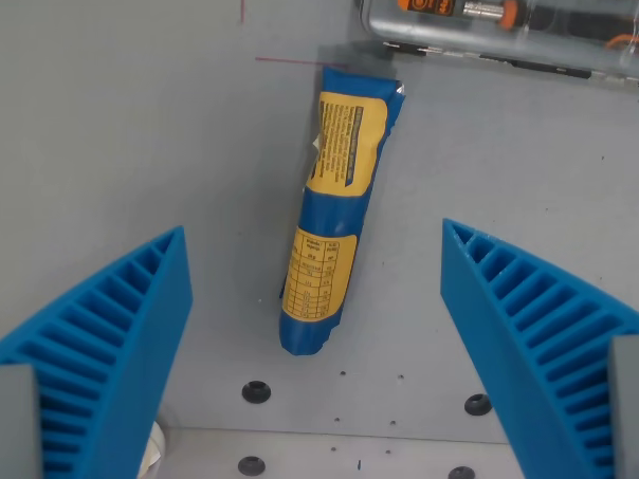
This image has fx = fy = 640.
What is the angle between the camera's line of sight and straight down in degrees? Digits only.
26

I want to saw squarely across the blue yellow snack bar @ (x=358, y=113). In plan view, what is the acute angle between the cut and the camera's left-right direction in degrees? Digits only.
14

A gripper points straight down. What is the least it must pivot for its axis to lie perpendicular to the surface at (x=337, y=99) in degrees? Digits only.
32

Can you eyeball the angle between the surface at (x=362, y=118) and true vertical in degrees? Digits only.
85

